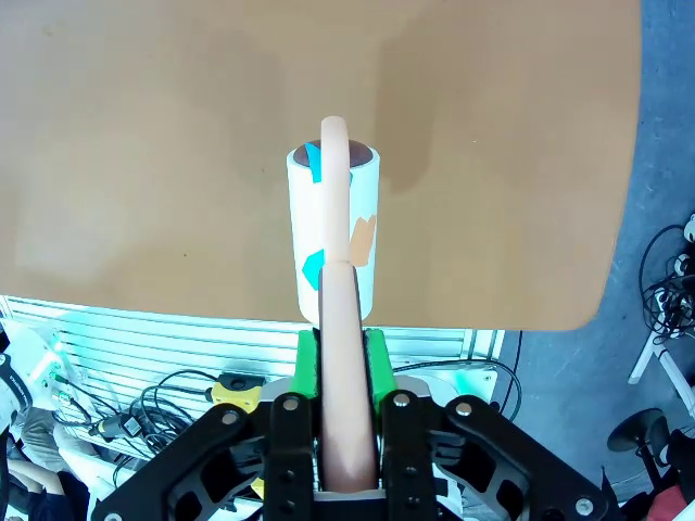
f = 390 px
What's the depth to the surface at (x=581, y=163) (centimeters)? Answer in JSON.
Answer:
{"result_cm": 32.2}
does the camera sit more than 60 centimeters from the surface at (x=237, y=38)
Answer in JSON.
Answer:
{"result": false}
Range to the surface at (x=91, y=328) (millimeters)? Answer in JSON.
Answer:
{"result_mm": 583}
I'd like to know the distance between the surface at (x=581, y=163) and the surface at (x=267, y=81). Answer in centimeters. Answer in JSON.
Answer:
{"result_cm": 30.5}
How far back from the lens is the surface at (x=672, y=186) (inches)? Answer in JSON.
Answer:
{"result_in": 42.9}
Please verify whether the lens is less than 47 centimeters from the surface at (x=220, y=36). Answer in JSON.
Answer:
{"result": true}
